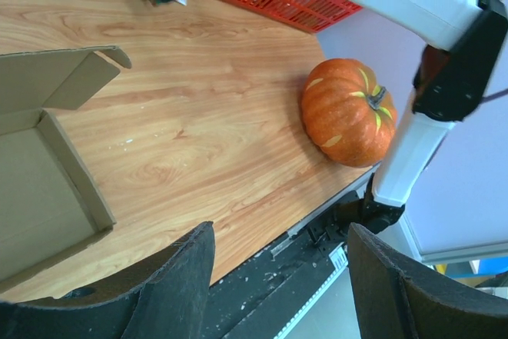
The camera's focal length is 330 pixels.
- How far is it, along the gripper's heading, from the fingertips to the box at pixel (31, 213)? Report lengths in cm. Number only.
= 10.1
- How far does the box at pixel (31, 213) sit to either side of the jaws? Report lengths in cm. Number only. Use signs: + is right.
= -24.4
